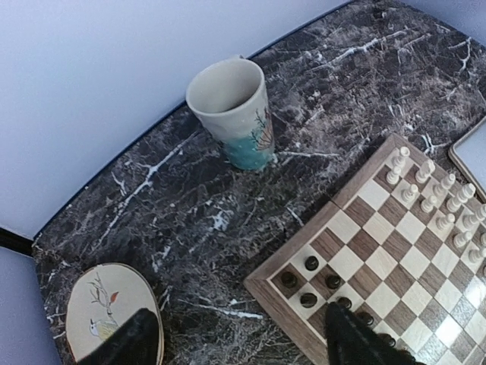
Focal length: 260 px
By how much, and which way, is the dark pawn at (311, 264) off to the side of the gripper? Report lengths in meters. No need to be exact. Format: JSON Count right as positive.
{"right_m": 0.08}
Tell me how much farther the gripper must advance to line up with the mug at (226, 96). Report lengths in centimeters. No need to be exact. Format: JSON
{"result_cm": 29}
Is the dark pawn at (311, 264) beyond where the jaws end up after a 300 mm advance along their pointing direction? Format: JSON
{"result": false}
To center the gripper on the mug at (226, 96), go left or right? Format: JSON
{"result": "left"}
